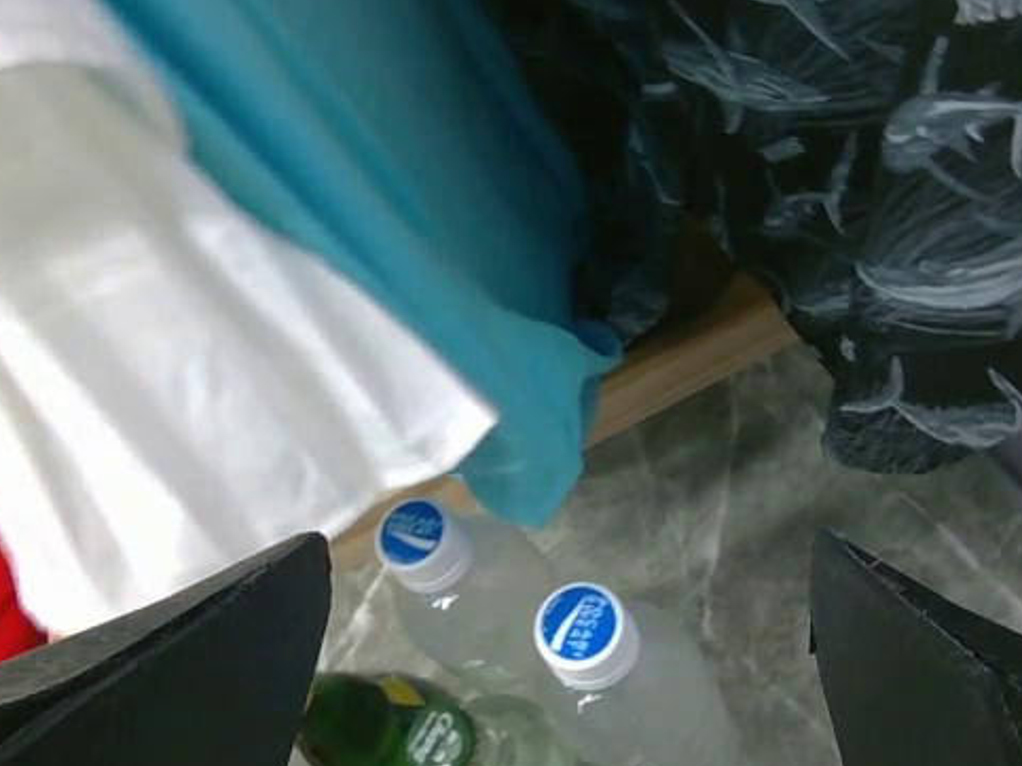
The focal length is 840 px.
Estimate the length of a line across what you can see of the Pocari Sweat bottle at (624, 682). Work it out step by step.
Real size ~ 6.5 cm
Opposite edges: (542, 687), (714, 677)
Size in pixels = sqrt((714 - 542)**2 + (687 - 677)**2) = 172 px
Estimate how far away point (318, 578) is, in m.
0.144
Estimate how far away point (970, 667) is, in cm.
8.6
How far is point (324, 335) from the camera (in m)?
0.177
